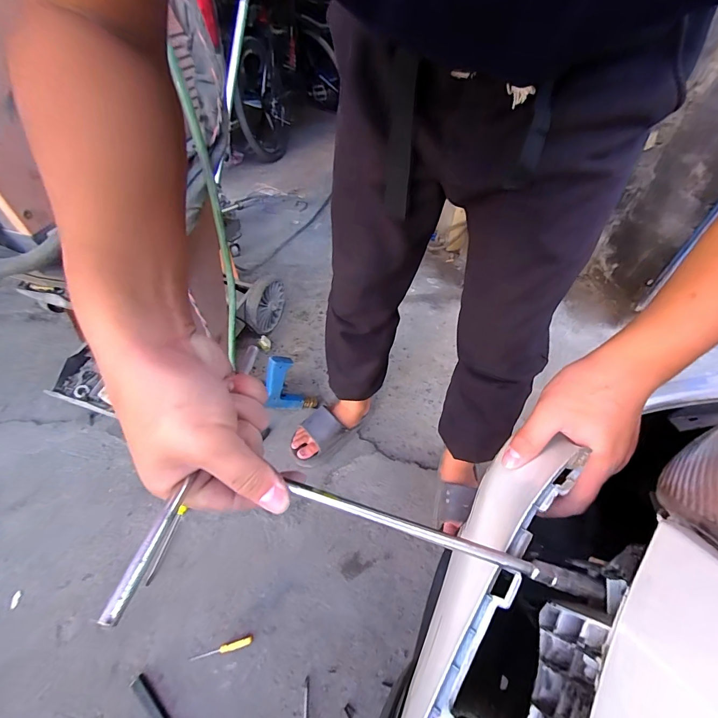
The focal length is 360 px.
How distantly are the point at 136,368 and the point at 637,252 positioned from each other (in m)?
1.396

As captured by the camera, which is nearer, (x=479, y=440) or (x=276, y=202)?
(x=479, y=440)

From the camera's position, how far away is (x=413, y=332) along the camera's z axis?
1250 mm

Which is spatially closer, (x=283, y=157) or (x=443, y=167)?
(x=443, y=167)

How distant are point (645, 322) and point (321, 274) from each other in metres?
1.274

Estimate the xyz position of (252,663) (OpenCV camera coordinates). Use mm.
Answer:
(-205, 583, 683)

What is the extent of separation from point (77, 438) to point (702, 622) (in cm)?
130.7

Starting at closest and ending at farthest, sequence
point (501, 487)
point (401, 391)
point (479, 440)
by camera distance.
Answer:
1. point (501, 487)
2. point (479, 440)
3. point (401, 391)

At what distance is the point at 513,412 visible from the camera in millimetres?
687

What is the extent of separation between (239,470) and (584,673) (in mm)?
231

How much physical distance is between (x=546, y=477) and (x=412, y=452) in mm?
732

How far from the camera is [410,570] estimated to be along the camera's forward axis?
78.2 centimetres

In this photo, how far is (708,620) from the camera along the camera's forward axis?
0.153 m

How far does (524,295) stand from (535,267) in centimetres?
4.1

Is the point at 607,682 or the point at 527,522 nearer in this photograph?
the point at 607,682

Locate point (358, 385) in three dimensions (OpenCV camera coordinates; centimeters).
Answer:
(-0.1, 6.2, 84.0)

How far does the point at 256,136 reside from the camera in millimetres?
2046

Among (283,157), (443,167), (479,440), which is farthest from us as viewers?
(283,157)

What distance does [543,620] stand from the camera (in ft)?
0.789

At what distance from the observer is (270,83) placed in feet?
6.628

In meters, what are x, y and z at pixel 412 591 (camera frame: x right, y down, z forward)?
(0.113, 0.492, 0.755)

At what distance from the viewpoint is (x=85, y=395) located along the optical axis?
97.6 cm

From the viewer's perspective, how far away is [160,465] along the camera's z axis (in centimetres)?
19.8
